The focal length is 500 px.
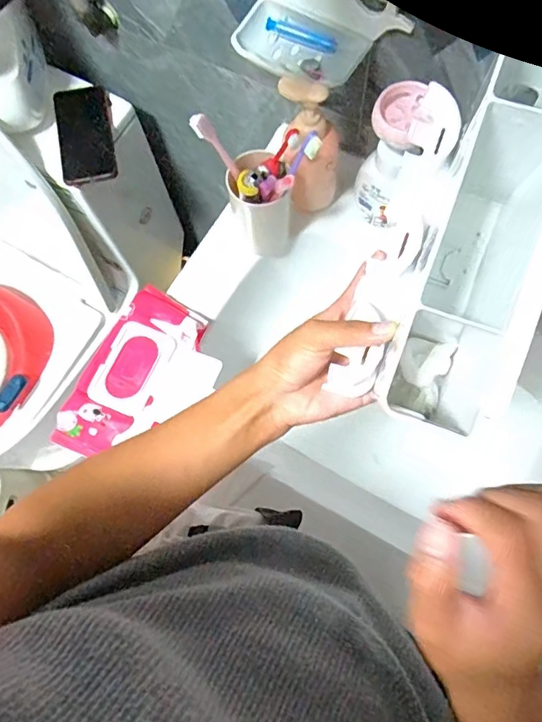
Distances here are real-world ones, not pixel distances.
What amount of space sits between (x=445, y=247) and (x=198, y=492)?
251 mm

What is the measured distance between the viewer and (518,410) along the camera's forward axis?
0.60 m

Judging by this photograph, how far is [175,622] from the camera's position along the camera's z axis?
0.880 feet

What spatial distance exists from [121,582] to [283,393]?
161 mm

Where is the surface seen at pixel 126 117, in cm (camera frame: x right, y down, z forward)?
(-21.0, -35.5, 72.8)

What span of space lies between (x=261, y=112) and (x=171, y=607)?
0.61 meters

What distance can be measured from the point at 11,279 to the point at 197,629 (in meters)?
1.03

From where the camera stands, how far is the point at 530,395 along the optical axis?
596 mm

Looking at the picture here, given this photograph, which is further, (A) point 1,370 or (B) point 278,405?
(A) point 1,370

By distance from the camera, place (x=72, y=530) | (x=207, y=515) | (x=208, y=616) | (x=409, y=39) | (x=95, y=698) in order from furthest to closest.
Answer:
(x=409, y=39)
(x=207, y=515)
(x=72, y=530)
(x=208, y=616)
(x=95, y=698)

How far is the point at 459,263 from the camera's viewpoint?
0.35 m

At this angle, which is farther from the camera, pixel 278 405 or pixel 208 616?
pixel 278 405

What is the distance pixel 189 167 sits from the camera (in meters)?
0.87

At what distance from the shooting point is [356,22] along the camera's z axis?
47.7cm

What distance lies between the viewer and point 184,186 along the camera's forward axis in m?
0.90

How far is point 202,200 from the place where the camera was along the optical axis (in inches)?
36.43

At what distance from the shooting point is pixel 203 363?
1.787 ft

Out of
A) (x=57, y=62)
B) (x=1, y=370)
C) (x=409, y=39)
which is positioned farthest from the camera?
(x=1, y=370)

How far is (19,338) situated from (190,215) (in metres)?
0.40

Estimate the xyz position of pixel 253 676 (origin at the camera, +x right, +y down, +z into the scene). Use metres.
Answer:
(-0.009, 0.163, 0.259)

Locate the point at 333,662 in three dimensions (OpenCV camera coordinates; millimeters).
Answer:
(35, 172, 285)

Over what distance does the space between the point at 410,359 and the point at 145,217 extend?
69.6 cm

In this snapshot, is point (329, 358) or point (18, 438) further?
point (18, 438)
